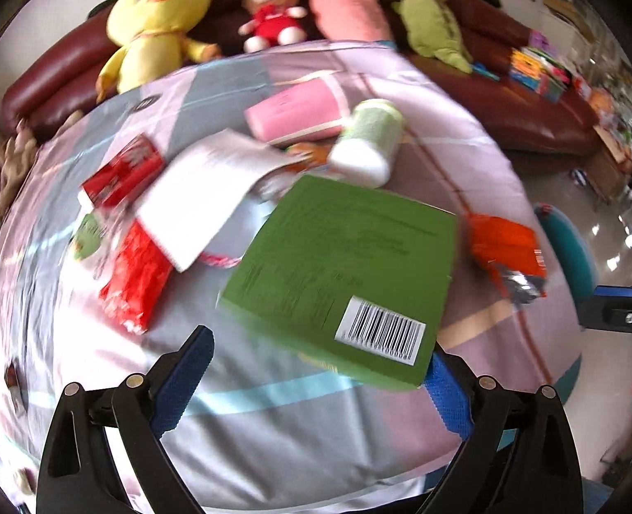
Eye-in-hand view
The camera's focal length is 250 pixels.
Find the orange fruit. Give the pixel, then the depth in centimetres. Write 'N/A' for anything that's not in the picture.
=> N/A
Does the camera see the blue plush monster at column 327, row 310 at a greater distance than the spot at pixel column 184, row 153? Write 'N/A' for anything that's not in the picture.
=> N/A
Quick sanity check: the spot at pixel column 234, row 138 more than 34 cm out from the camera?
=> nope
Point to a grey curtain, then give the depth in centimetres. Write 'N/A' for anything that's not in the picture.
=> N/A
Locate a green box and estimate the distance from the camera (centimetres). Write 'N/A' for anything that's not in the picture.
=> column 342, row 277, 10.5 cm
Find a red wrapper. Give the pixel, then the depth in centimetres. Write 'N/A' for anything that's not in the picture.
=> column 133, row 273, 15.4 cm
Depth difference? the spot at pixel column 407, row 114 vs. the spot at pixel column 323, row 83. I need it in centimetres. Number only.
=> 9.0
